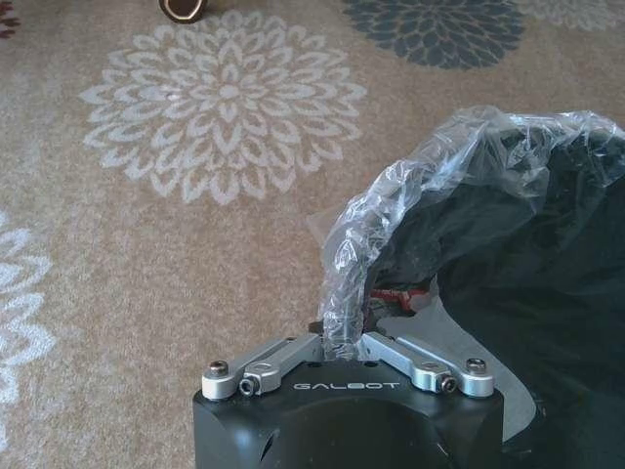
how much further back is the spot at pixel (225, 98) compared to the spot at pixel (104, 279)
(in mm) A rough figure will do. Reply in plain English.
Around 159 millimetres, I think.
Along the viewing direction, how far away is the spot at pixel (133, 309)? (in mm) A rough figure will do. Reply in plain English.
It's roughly 450 millimetres from the lens.
How far back from the lens is the spot at pixel (60, 323)? (in mm) A rough figure will do. Reply in plain English.
It's roughly 435 millimetres from the lens.
Can you measure the spot at pixel (28, 130) to the spot at pixel (104, 279)? (in mm) A rough figure will do. Reply in plain English.
Somewhere around 286 millimetres.
Need depth of the spot at pixel (78, 320) from the camera. (in mm) A rough figure will do. Reply in plain English.
I'd estimate 438 millimetres.
Work out how far the spot at pixel (195, 123) is from the camera's viewpoint. (in mm) A rough figure will do. Reply in plain English.
The camera is 593 millimetres from the spot at pixel (195, 123).
How far is the spot at pixel (28, 130) from me, looking through this camera? (in mm) A rough figure will do. Reply in plain English.
Close to 562 millimetres.
